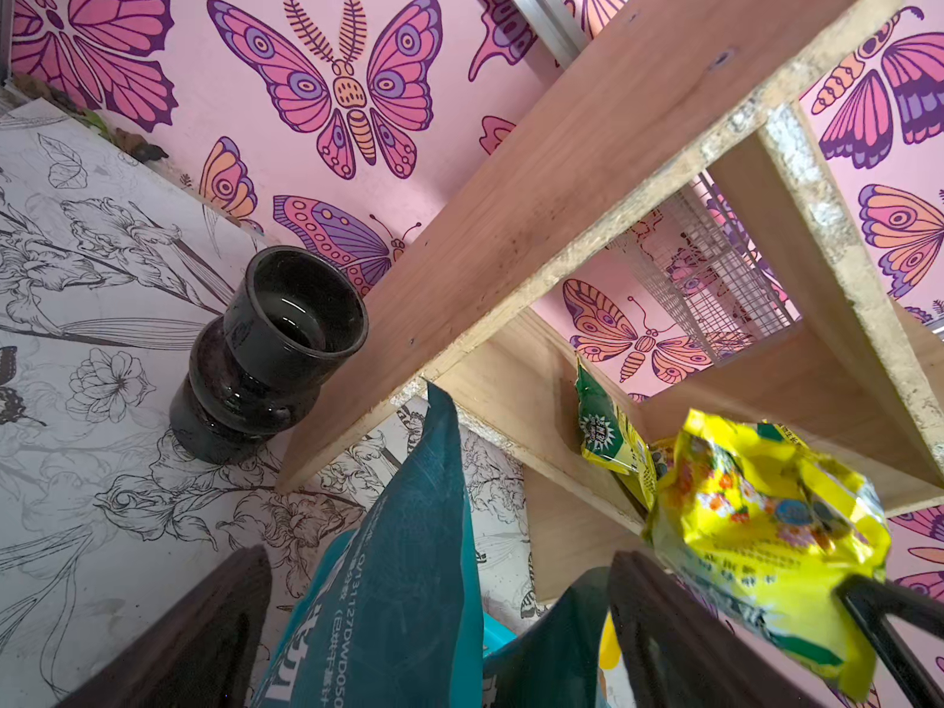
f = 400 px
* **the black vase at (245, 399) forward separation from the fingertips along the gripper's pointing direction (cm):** 18.2
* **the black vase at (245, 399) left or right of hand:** left
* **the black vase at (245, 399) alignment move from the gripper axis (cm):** 14.4 left, 7.6 down
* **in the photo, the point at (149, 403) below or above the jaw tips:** above
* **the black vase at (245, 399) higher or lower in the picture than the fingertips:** higher
